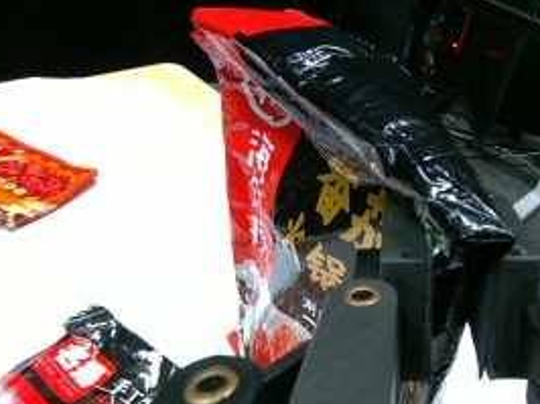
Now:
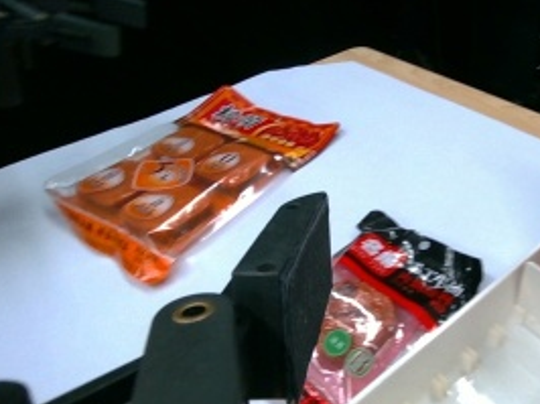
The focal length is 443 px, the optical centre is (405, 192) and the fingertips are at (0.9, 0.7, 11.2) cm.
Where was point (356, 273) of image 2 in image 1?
[28, 400]
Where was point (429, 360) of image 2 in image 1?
out of view
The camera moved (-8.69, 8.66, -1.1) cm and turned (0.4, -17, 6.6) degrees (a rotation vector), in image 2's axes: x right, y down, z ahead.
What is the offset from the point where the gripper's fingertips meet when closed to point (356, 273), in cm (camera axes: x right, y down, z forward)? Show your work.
In image 1: (28, 400)
Lens distortion: small
Without the rotation = (28, 400) rotated by (-0.4, 17, -6.6) degrees = (233, 398)
Parallax in y = 398 - 273 = 125 px
Pixels from centre = 398 - 192 = 206 px
Depth = (focal length * move down - pixels from centre * move ahead) / parallax = (443 * 8.66 - 206 * (-1.1)) / 125 = (3836.38 - (-226.6)) / 125 = 4062.98 / 125 = 32.5 cm
Right of the camera = (x - centre x) * depth / focal length = (356 - 405) * 32.5 / 443 = -3.6 cm
Down from the camera = (y - centre y) * depth / focal length = (273 - 192) * 32.5 / 443 = 5.9 cm
From the fingertips = (right, down, depth) - fingertips = (-3.6, 5.9, 32.5) - (0.9, 0.7, 11.2) = (-4.5, 5.2, 21.3) cm
If I closed now, would that point be between the fingertips? no
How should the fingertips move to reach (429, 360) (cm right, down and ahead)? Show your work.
In image 1: out of view, so can't triangulate
Depth: about 24.2 cm
Right of the camera = (x - centre x) * depth / focal length = (429 - 405) * 24.2 / 443 = 1.3 cm
Down from the camera = (y - centre y) * depth / focal length = (360 - 192) * 24.2 / 443 = 9.2 cm
From the fingertips = (right, down, depth) - fingertips = (1.3, 9.2, 24.2) - (0.9, 0.7, 11.2) = (0.4, 8.5, 13.0) cm
If I closed now, would that point be between the fingertips? no
